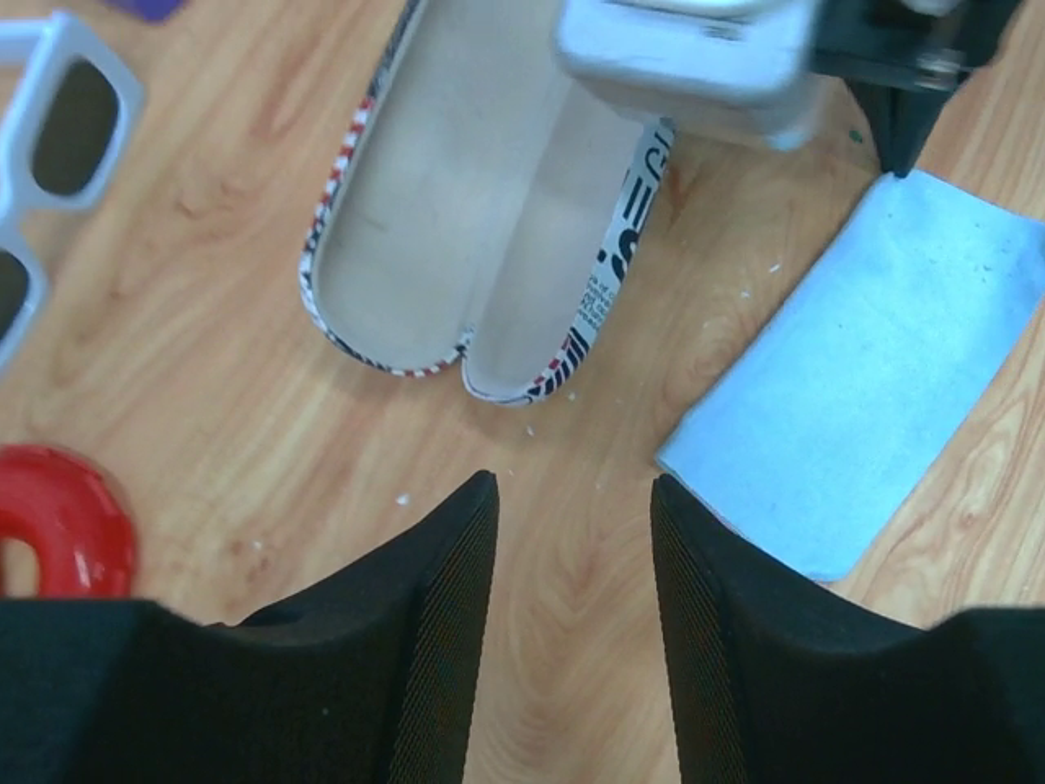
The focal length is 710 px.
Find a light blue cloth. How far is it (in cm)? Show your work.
Pixel: (804, 448)
Edges: (790, 299), (957, 428)
Size in pixels = sqrt((957 - 790)^2 + (428 - 299)^2) = 211 px
Physical size ≈ 6.6 cm
Distance = focal length * physical size / size in pixels = 710 * 6.6 / 211 = 22.2 cm
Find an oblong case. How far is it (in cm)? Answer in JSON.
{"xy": [482, 211], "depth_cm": 25.0}
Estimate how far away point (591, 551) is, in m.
0.224
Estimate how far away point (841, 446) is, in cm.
22.3
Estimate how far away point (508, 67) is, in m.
0.251
